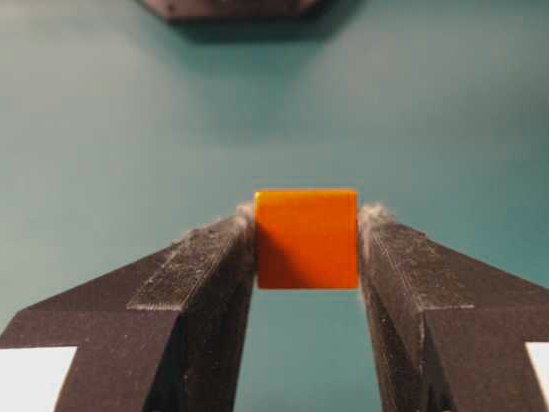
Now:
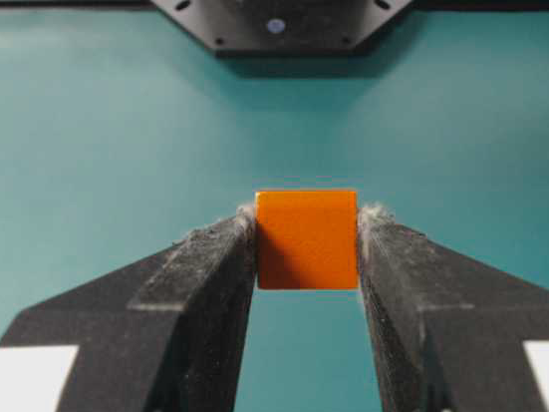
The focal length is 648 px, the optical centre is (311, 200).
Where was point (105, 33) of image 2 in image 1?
[61, 4]
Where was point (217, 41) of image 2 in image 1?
[169, 8]
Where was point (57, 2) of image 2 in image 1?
out of view
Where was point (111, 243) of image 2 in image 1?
[72, 205]
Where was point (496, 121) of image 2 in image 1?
[441, 78]
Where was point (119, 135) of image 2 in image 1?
[77, 102]
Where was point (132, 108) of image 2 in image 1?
[89, 76]
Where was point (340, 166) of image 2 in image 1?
[291, 125]
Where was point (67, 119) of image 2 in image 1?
[26, 88]
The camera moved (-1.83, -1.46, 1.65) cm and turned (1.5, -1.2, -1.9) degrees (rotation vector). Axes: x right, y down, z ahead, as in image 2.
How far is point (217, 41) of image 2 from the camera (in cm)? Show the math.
In image 1: (169, 8)
Lens distortion: small
Corrected for the turn = (169, 8) rotated by (-1.5, 1.2, 1.9) degrees = (190, 23)
Parallax in x = 190 − 217 = -27 px
Pixels from centre = 190 − 311 = -121 px
Depth = (focal length × move right − pixels from centre × move ahead) ÷ parallax = (648 × (-1.83) − (-121) × 1.65) ÷ (-27) = (-1185.84 − (-199.65)) ÷ (-27) = -986.19 ÷ (-27) = 36.5 cm
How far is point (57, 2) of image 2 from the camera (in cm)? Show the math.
In image 1: out of view, so can't triangulate
Estimated depth ≈ 39.4 cm
